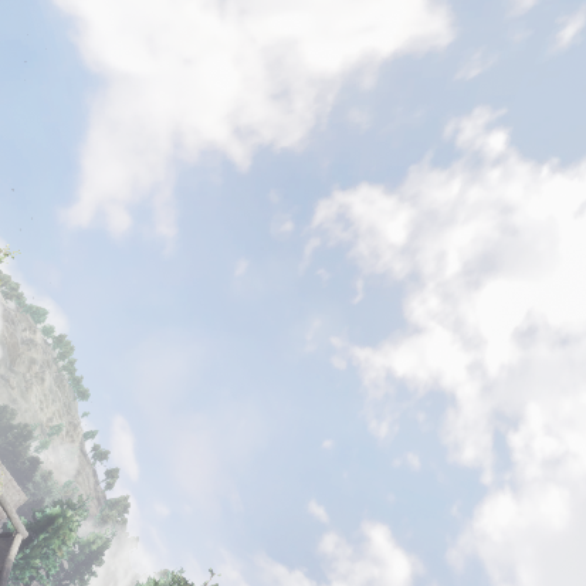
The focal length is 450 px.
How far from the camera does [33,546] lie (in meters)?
28.6

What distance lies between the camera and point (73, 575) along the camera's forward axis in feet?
166

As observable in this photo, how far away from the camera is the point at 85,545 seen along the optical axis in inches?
2101

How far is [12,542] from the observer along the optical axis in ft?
72.4

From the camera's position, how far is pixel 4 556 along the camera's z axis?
21290 millimetres
